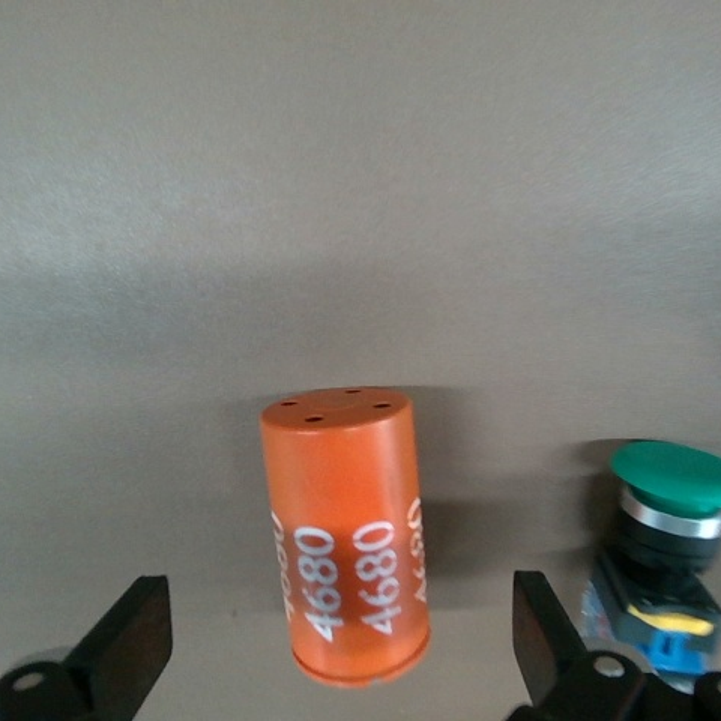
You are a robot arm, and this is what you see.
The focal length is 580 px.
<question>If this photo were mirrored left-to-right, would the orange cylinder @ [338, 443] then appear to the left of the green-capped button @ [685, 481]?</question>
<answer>No.</answer>
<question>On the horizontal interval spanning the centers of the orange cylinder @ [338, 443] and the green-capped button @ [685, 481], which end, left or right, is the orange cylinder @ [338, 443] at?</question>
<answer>Left.</answer>
